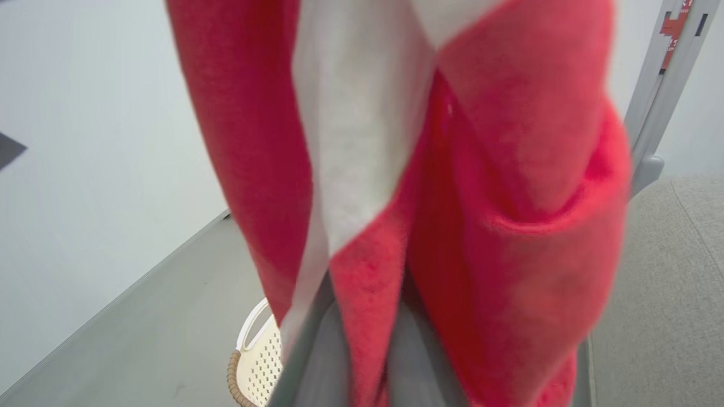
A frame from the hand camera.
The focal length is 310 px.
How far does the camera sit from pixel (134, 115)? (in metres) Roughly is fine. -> 0.63
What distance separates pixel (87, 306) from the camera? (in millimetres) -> 605
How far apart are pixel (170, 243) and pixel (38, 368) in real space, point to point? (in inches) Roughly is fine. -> 14
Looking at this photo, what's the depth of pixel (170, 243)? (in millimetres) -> 753
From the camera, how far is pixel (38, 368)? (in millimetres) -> 615
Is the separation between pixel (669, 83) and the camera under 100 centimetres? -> yep
